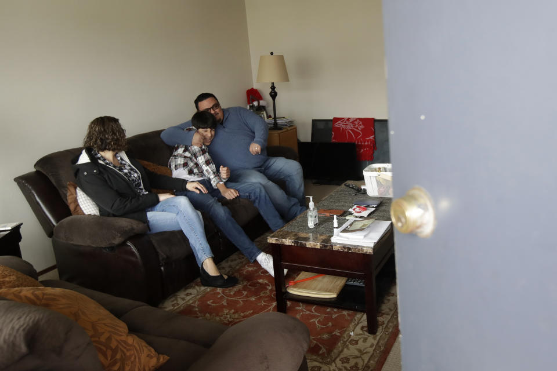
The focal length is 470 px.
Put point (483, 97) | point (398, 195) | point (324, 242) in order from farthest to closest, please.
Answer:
point (324, 242) → point (398, 195) → point (483, 97)

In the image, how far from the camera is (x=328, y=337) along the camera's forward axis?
2037mm

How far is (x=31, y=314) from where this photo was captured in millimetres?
826

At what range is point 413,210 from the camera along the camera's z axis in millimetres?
513

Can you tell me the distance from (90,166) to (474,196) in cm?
234

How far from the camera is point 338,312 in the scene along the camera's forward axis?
226 cm

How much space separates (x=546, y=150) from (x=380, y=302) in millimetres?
1998

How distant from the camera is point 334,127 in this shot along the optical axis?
4.97 m

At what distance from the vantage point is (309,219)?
2297 mm

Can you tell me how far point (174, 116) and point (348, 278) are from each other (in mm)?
2503

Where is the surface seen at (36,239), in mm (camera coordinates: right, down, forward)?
(-1616, 358, 3105)

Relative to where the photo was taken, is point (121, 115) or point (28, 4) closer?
point (28, 4)

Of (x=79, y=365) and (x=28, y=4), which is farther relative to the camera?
(x=28, y=4)

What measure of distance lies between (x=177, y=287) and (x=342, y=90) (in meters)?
3.10

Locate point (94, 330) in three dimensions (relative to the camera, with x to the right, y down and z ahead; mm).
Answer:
(-471, 370, 1189)

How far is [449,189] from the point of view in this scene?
486mm

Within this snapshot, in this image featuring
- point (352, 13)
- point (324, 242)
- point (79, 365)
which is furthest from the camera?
point (352, 13)

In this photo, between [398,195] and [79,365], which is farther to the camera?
[79,365]

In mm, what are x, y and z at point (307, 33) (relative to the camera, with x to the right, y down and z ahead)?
(313, -1627, 4973)

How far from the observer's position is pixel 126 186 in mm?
2594

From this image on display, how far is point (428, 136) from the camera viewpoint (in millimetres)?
502

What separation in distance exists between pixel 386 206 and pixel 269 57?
2.56m

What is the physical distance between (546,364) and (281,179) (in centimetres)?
324
